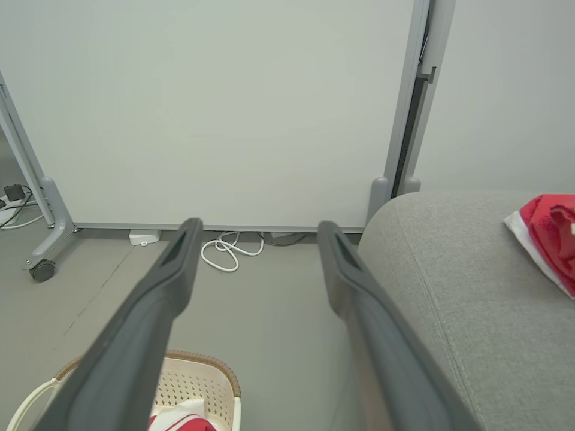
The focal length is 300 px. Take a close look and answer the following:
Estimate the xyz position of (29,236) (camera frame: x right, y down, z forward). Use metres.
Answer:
(-0.910, 0.076, 0.936)

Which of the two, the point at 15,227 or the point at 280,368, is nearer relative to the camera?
the point at 280,368

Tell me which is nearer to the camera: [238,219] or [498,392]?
[498,392]

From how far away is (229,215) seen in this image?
0.853m

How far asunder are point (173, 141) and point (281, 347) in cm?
55.9

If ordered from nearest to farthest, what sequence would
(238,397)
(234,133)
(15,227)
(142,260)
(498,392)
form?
(498,392) → (238,397) → (234,133) → (142,260) → (15,227)

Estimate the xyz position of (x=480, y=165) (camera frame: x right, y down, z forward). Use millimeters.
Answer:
(476, -124, 750)

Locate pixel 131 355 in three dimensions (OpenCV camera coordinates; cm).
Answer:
(-3.3, 3.0, 5.9)

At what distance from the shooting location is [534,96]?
65.3 centimetres

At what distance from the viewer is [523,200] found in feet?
1.455

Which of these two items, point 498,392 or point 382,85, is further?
point 382,85

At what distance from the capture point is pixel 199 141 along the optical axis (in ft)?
2.383

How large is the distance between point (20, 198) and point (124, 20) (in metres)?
1.020

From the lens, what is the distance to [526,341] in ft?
0.825

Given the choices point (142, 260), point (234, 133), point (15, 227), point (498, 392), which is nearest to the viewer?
point (498, 392)

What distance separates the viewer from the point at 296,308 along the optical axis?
0.719 meters

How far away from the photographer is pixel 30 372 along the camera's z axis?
0.554 metres

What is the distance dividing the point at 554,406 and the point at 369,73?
61.7cm

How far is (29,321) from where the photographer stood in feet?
2.150

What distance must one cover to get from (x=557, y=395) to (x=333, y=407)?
40.3 centimetres

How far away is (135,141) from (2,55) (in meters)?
0.362

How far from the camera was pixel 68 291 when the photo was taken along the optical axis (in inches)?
29.14

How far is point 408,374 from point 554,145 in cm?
91.4
